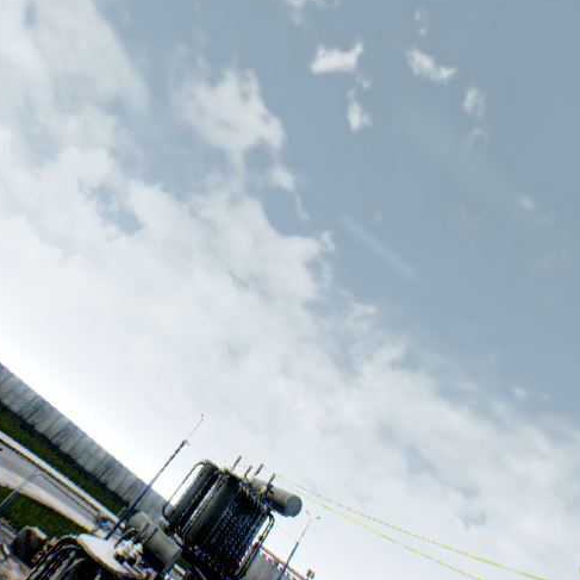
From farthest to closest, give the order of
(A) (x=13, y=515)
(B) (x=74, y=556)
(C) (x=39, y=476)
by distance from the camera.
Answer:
(C) (x=39, y=476) > (A) (x=13, y=515) > (B) (x=74, y=556)

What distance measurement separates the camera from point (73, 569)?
927 centimetres

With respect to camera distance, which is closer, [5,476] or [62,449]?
[5,476]

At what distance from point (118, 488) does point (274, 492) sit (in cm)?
4108

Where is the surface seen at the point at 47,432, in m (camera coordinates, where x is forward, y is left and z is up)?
(46.95, 28.42, -16.74)

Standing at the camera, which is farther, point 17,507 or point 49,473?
point 49,473

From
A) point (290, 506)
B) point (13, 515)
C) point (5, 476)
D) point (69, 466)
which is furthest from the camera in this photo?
point (69, 466)

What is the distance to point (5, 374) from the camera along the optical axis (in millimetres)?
46226

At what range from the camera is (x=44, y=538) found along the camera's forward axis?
16.0m

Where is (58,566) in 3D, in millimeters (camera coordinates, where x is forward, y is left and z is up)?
(10441, 5944, -7148)

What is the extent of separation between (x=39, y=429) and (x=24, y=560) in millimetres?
36903

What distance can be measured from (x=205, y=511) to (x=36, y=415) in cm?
4184

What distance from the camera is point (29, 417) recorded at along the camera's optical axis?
46.5 m

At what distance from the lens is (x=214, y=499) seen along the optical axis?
599 inches

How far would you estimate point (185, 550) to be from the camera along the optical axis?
47.4 feet

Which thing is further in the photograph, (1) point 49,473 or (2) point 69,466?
(2) point 69,466

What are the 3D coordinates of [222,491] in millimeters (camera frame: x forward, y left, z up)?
(15364, 2586, -7858)

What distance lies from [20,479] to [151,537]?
1929cm

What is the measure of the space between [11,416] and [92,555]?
44359mm

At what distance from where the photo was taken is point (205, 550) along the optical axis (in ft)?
46.1

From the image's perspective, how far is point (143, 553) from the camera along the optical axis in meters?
11.7

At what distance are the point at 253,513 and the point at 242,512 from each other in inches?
17.9

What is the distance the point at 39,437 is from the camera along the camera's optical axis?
4652 centimetres
